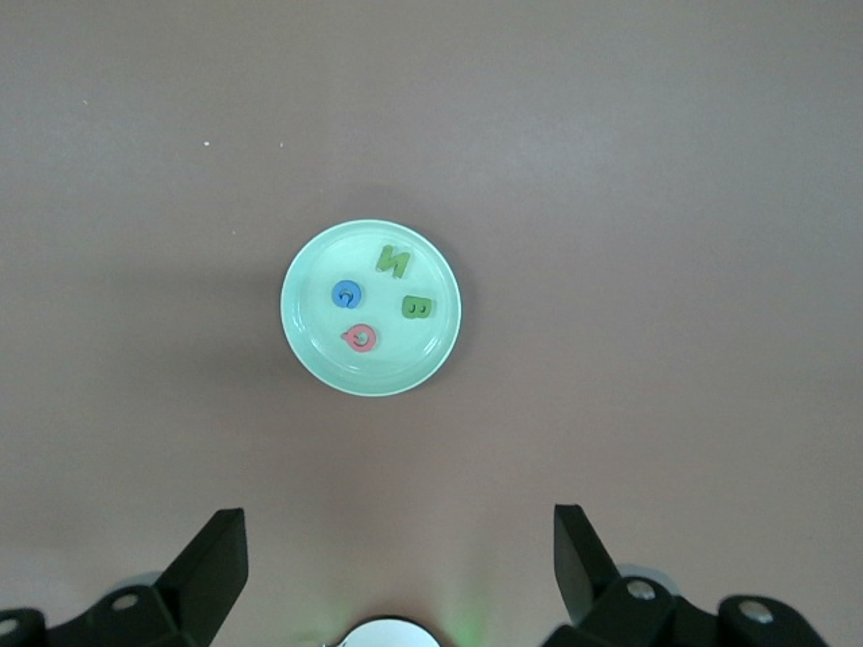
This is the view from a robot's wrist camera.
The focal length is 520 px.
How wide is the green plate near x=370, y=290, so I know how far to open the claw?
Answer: approximately 7.8 inches
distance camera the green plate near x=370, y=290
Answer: approximately 23.3 inches
